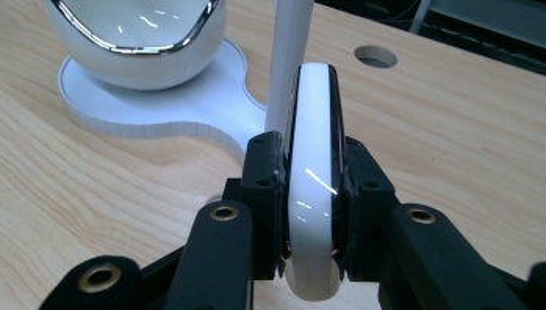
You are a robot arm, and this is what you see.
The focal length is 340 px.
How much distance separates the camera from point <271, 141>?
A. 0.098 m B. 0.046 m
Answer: A. 0.098 m
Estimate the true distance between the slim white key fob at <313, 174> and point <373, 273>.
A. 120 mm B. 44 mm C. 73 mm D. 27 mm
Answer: D. 27 mm
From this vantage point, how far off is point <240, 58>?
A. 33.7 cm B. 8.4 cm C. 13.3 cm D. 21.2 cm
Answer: A. 33.7 cm
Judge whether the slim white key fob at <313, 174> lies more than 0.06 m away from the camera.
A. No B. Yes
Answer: B. Yes
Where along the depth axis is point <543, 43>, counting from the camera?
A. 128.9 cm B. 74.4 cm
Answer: A. 128.9 cm
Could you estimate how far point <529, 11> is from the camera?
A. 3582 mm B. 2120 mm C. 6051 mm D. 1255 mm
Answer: D. 1255 mm
